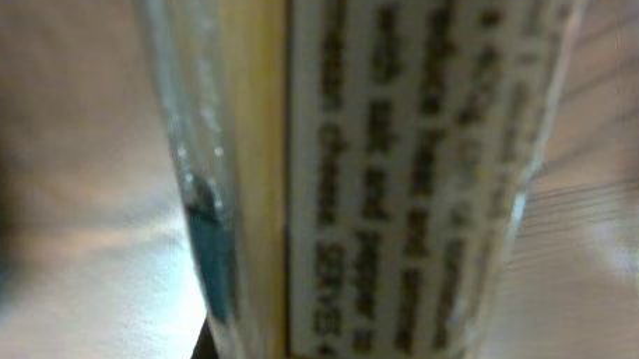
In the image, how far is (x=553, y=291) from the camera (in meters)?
0.22

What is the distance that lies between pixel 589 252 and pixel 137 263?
8.73 inches

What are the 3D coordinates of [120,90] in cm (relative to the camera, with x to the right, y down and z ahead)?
(-9.0, -4.1, 20.9)

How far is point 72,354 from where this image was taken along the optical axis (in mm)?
256

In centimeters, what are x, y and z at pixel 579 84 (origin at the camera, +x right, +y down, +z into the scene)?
(11.3, -4.1, 18.8)

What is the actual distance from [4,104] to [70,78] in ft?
0.12

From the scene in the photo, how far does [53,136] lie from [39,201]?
36 mm

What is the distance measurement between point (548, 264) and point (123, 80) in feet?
0.71

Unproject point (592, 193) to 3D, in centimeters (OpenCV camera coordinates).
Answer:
(12.5, 0.6, 20.2)

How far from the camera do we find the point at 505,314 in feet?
0.73

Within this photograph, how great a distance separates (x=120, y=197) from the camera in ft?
0.74

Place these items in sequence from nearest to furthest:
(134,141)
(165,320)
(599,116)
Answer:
(599,116) → (134,141) → (165,320)

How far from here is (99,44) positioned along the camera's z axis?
204 mm

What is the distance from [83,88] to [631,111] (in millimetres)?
245

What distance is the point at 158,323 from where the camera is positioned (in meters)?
0.24

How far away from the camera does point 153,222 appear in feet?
0.75

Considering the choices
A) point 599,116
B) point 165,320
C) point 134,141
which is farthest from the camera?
point 165,320

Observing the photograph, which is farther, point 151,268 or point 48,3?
point 151,268

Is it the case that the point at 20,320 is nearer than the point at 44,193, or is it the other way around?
the point at 44,193

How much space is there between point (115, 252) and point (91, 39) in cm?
10.3

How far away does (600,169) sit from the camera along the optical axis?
0.20 meters

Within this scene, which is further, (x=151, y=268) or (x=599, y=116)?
(x=151, y=268)

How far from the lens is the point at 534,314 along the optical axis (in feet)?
0.73
